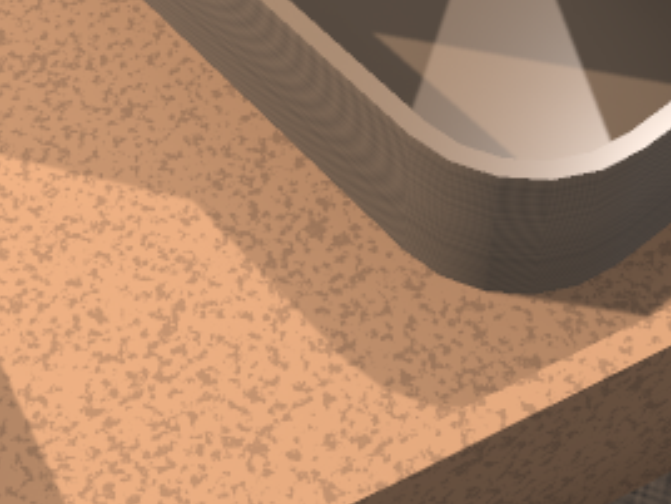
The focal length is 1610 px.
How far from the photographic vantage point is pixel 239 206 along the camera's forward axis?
0.458 meters

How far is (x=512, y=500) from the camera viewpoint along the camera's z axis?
37.5 cm

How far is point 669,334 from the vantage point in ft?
1.153

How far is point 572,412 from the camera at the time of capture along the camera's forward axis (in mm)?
352

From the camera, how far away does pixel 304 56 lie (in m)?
0.428
